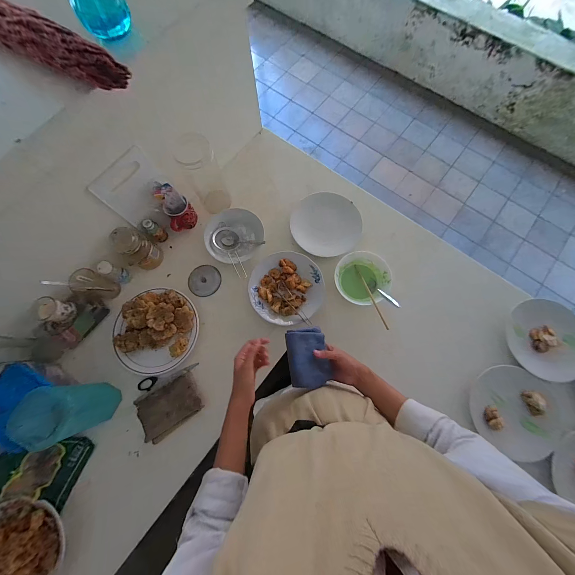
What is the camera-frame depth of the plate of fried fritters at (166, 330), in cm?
63.1
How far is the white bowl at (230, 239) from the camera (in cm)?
69.5
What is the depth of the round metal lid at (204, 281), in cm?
69.4
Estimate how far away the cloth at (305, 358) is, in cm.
50.5
